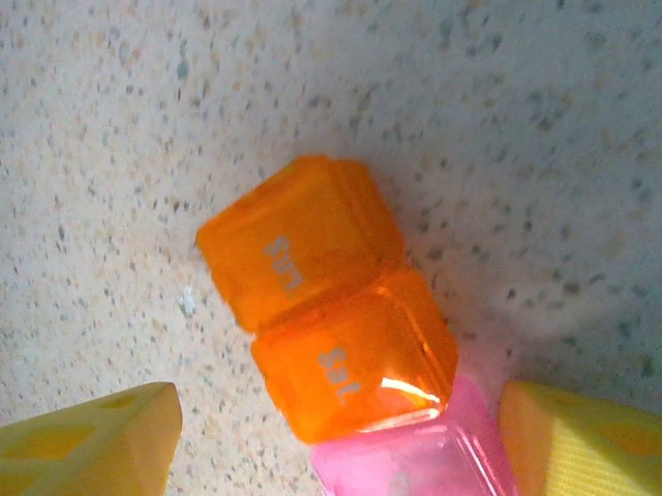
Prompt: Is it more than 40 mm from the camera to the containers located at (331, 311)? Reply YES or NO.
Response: YES

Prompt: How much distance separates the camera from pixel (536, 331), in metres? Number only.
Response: 0.089

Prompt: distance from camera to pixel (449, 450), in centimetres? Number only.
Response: 9.1

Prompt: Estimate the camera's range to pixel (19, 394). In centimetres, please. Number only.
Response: 19.8

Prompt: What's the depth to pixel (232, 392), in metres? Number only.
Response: 0.134

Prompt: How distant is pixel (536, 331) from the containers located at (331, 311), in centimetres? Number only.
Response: 4.6

